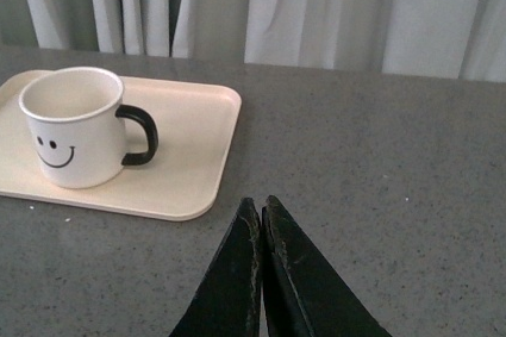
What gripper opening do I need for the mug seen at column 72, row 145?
9.7 cm
